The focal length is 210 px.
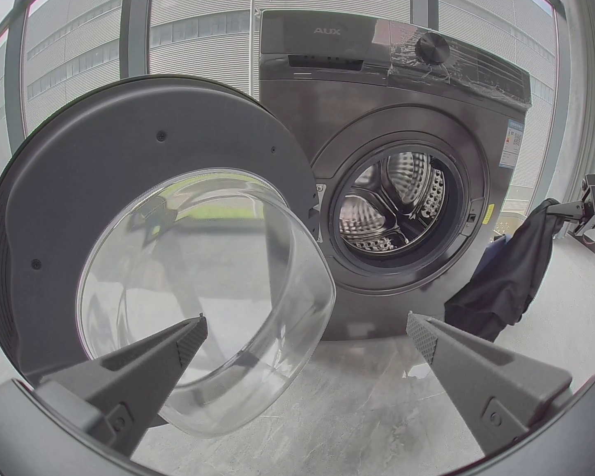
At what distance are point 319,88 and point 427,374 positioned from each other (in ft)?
2.651

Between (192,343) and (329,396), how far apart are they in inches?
23.59

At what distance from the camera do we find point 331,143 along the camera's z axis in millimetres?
344

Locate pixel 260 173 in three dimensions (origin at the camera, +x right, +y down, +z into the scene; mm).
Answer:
(-42, -72, 230)

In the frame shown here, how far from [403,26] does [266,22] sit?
22.9 centimetres

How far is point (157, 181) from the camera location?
14.2 centimetres

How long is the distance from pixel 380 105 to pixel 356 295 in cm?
44.4

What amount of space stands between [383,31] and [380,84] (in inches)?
3.60

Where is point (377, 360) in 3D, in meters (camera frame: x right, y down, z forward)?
(0.246, 0.392, 0.609)

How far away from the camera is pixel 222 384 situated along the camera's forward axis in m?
0.257

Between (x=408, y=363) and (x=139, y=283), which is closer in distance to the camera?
(x=139, y=283)

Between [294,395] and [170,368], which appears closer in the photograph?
[170,368]

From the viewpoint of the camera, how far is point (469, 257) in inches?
19.01

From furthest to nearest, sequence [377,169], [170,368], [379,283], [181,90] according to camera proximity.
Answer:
1. [377,169]
2. [379,283]
3. [181,90]
4. [170,368]

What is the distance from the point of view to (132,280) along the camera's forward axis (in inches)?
5.87

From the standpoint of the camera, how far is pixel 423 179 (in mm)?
668

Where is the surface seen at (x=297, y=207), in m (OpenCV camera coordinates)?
(0.000, -0.045, 0.314)

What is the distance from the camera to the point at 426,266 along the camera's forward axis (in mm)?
500

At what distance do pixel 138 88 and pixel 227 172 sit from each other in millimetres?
106

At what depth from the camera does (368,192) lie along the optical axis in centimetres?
68.5

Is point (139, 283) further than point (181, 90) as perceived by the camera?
Yes

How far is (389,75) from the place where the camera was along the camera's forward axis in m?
0.269

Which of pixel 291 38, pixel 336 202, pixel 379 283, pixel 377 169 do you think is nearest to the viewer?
pixel 291 38
